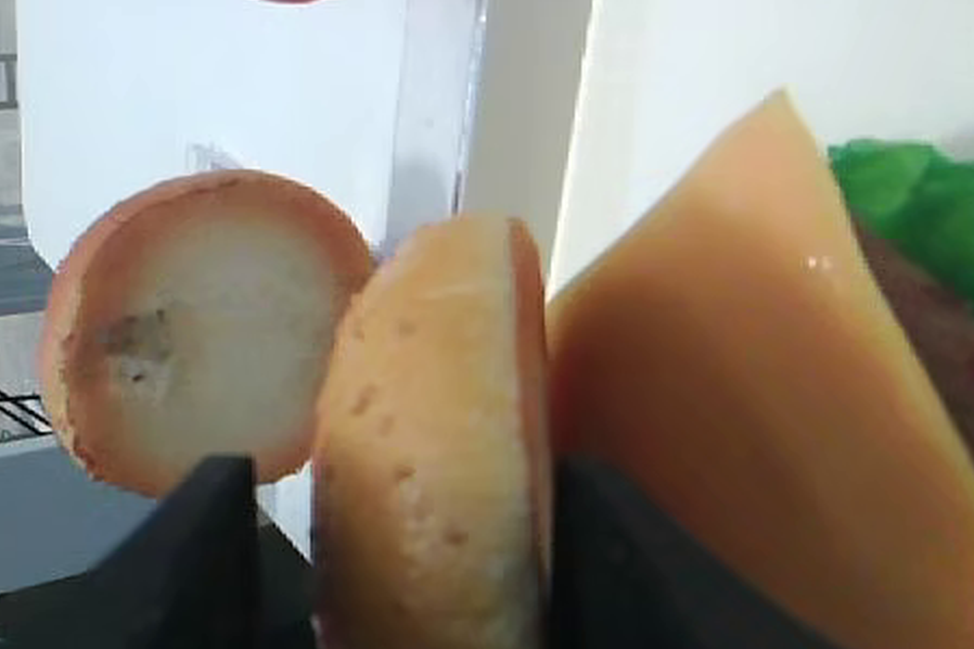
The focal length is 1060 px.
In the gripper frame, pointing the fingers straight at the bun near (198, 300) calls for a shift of 5.4 centimetres to the left and 3.3 centimetres down.
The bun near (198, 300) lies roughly 17.1 centimetres from the fingertips.
